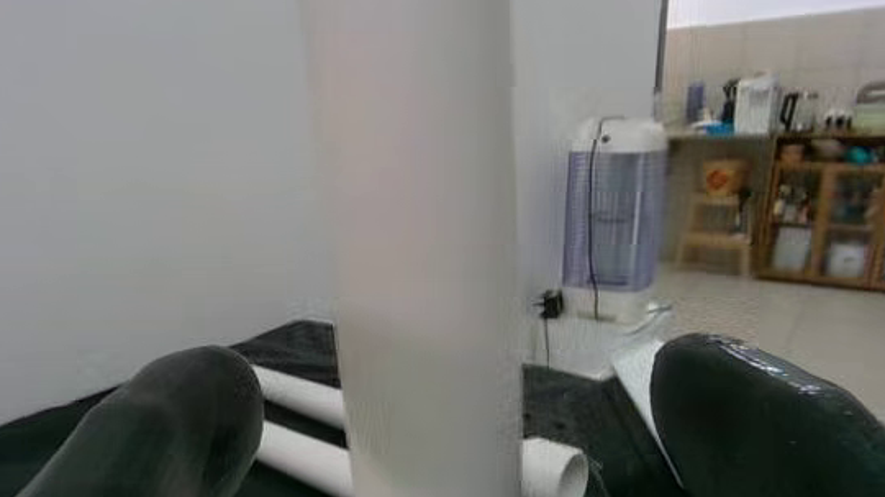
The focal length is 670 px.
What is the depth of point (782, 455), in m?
0.072
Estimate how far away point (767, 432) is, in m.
0.075
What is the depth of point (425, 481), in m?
0.107
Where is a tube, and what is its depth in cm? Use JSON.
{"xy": [408, 36], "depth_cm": 8.5}
